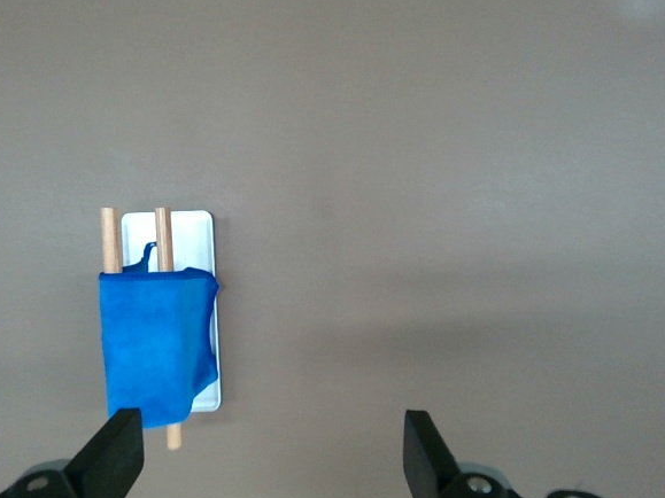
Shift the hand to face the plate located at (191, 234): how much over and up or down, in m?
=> 0.118 left, 0.071 up
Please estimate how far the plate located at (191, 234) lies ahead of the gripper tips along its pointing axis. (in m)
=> 0.362
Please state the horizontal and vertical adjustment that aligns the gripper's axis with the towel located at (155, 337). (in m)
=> 0.128 left, 0.026 down
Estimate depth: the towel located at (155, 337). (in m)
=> 0.422
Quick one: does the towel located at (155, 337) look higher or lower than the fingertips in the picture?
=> higher
